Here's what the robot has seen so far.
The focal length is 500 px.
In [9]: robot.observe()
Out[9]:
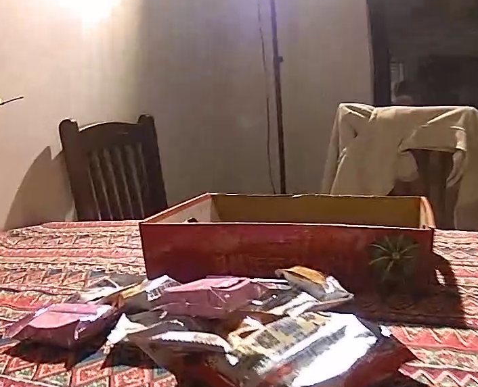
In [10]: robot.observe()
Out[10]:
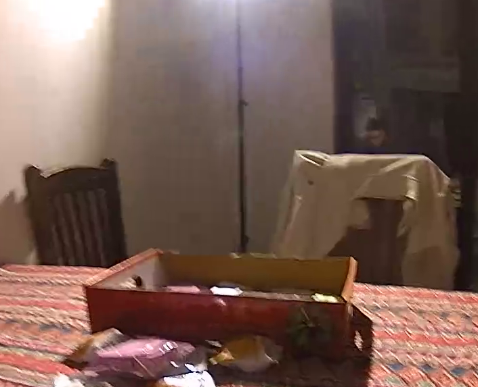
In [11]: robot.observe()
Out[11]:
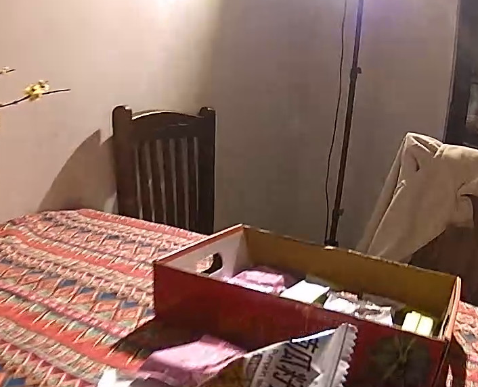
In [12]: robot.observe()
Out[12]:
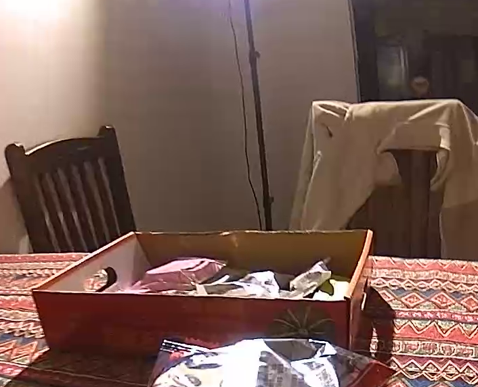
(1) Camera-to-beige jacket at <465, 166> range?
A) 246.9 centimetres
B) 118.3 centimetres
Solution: B) 118.3 centimetres
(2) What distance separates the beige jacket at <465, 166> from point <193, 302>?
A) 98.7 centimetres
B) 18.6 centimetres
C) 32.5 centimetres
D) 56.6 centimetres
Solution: A) 98.7 centimetres
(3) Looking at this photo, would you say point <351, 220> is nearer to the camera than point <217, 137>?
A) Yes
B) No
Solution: A) Yes
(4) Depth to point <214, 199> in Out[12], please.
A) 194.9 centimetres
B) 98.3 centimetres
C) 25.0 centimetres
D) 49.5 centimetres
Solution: A) 194.9 centimetres
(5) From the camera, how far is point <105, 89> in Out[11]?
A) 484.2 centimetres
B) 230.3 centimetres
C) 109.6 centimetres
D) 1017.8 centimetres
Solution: C) 109.6 centimetres
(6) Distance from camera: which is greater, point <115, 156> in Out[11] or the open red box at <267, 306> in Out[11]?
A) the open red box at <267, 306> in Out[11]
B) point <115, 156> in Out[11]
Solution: B) point <115, 156> in Out[11]
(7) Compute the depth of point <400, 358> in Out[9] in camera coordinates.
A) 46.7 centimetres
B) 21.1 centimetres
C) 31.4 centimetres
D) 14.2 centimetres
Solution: C) 31.4 centimetres
